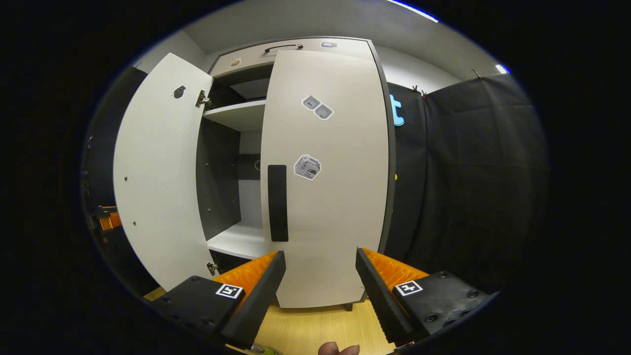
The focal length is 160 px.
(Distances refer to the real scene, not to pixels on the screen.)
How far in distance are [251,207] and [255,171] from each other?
0.18 m

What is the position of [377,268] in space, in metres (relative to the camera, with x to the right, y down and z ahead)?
(0.048, 0.077, 0.099)

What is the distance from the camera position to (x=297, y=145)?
11.86 inches

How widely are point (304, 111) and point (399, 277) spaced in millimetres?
332

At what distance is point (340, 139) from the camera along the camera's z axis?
0.983 ft

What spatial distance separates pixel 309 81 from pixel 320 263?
47.2cm

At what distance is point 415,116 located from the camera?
91.6 cm

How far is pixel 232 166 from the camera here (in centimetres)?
55.9

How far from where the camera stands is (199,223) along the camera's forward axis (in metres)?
0.34

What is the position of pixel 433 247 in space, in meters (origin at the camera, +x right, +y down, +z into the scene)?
(0.809, 0.522, 0.780)

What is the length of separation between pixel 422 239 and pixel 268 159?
1189 millimetres

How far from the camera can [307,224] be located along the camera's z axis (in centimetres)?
31.4

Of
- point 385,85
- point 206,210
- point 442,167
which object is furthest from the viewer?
point 442,167

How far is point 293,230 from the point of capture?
315 millimetres

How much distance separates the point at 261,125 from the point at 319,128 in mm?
318

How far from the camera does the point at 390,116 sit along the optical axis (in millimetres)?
292

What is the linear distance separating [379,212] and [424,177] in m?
0.91

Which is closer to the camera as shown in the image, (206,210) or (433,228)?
(206,210)

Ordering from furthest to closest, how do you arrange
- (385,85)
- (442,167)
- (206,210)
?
1. (442,167)
2. (206,210)
3. (385,85)

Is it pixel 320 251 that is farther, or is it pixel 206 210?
pixel 206 210

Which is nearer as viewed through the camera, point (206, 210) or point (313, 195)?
point (313, 195)

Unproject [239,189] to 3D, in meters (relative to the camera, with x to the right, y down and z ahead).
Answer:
(-0.333, 0.038, 0.630)

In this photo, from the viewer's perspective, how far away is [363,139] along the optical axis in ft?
0.98
